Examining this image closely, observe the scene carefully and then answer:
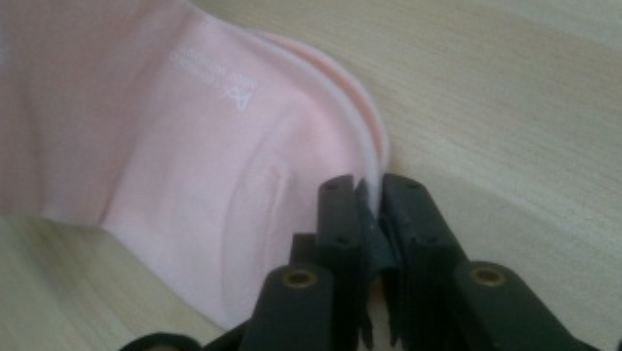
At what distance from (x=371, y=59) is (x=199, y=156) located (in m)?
0.06

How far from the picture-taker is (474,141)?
11.2 cm

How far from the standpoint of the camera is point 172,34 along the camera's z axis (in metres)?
0.15

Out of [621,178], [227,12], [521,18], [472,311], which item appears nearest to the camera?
[472,311]

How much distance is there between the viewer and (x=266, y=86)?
127 mm

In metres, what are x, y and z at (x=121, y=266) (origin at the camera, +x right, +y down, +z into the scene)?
(-0.062, 0.030, 0.142)

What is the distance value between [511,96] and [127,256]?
12.5 cm

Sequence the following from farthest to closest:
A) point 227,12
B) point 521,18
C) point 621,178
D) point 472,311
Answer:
point 227,12, point 521,18, point 621,178, point 472,311

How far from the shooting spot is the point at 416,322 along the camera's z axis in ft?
0.24

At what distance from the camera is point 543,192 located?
0.333 ft

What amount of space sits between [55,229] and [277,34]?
0.11 meters

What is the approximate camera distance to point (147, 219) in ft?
0.44

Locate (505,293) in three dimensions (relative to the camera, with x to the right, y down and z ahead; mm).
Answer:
(29, 18, 62)

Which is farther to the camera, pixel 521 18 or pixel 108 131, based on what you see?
pixel 108 131

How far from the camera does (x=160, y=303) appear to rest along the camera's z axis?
12.0 cm

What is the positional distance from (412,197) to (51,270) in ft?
0.43

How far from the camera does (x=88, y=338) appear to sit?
13.7cm

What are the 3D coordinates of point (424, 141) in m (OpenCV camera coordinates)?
(0.032, -0.009, 0.117)

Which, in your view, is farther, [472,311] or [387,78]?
[387,78]

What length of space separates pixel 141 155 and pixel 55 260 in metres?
0.05

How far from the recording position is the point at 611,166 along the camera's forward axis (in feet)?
0.32

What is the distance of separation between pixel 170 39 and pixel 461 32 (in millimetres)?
99

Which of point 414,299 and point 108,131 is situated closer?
point 414,299
